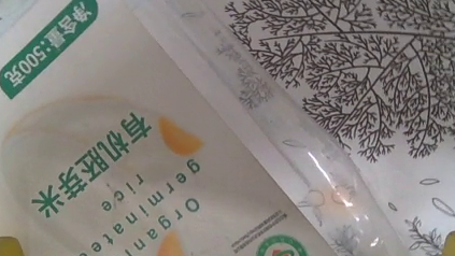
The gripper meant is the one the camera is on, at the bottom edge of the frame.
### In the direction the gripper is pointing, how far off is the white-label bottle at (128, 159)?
9mm

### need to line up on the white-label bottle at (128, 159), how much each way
Left 23mm / up 19mm

